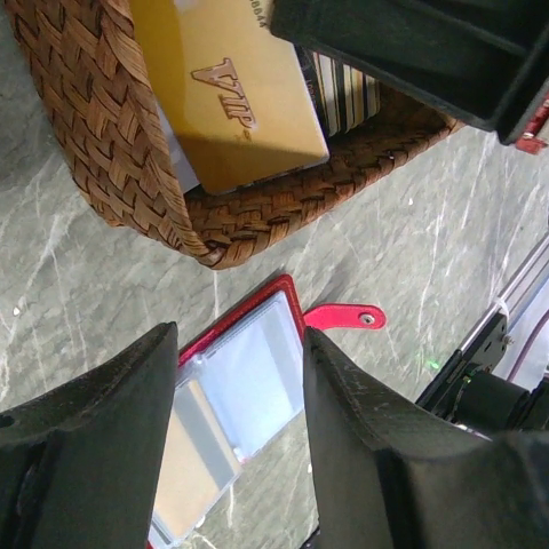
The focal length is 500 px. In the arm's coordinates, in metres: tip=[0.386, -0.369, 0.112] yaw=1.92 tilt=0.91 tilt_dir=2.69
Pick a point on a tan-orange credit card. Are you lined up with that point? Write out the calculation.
Tan-orange credit card: pixel (225, 69)
Spot straight below the gripper: (98, 267)
Error right in the picture ≈ 0.035 m
Error up in the picture ≈ 0.081 m
Picture right, in the arm's axes = (cos(yaw), sin(yaw)) = (cos(1.92), sin(1.92)) = (-0.342, 0.940)
Picture up, in the arm's axes = (-sin(yaw), cos(yaw)) = (-0.940, -0.342)
Move = error right × picture right + error up × picture up = 0.035 × (-0.342, 0.940) + 0.081 × (-0.940, -0.342) = (-0.088, 0.005) m
New position = tip + move = (0.386, -0.369) + (-0.088, 0.005) = (0.298, -0.364) m
Length of the move = √((-0.088)² + 0.005²) = 0.088 m
Lined up (within 0.02 m)? 0.088 ≥ 0.02, so no
